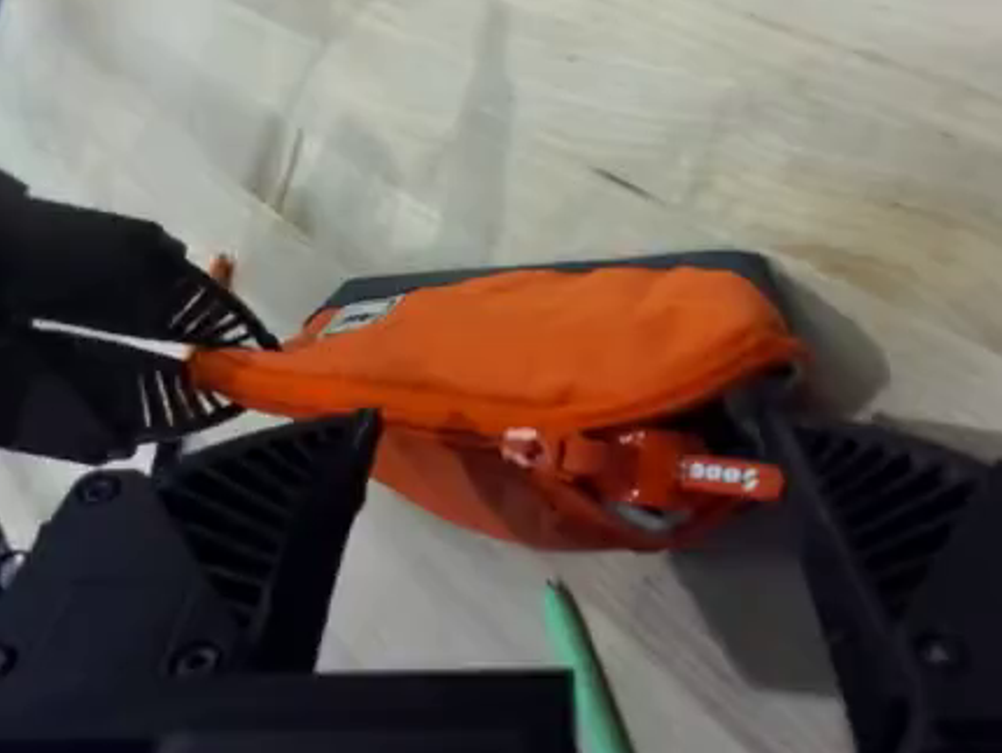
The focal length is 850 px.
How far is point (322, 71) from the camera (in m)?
0.438
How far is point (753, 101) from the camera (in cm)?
27.4
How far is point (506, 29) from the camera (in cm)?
35.2
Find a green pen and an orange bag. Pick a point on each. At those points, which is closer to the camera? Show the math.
Green pen: pixel (604, 733), depth ≈ 28.0 cm
Orange bag: pixel (532, 369), depth ≈ 22.1 cm
Compare the depths: 22.1 < 28.0
Answer: orange bag
